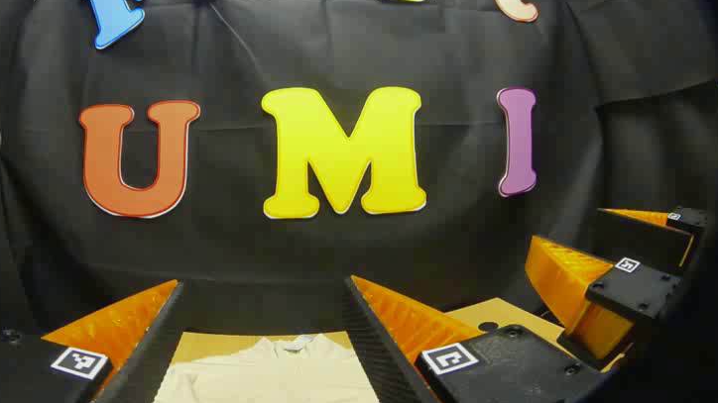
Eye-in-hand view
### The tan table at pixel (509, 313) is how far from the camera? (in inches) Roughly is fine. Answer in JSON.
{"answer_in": 28}

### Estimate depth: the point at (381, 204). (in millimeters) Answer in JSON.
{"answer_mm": 654}

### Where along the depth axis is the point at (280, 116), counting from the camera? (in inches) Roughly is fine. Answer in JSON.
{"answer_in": 23}

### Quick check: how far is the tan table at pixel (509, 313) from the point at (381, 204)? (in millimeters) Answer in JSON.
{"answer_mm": 485}

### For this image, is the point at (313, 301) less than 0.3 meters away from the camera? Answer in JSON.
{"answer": false}

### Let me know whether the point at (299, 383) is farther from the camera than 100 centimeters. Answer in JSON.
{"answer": false}

